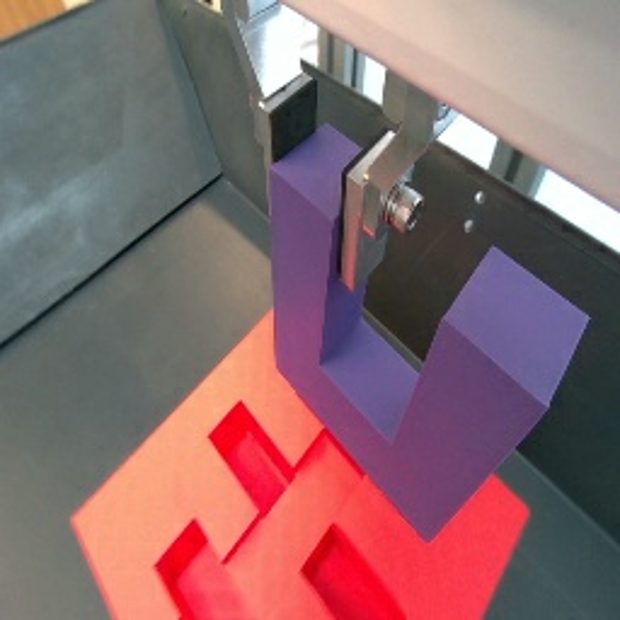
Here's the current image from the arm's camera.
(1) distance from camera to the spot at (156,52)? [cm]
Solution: ~48.9 cm
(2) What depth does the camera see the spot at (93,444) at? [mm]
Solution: ~350 mm
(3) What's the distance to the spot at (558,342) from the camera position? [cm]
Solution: ~10.4 cm
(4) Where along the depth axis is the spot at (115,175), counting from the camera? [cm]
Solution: ~45.9 cm
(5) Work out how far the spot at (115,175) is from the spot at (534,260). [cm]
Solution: ~45.1 cm
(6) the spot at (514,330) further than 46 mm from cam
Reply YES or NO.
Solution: YES
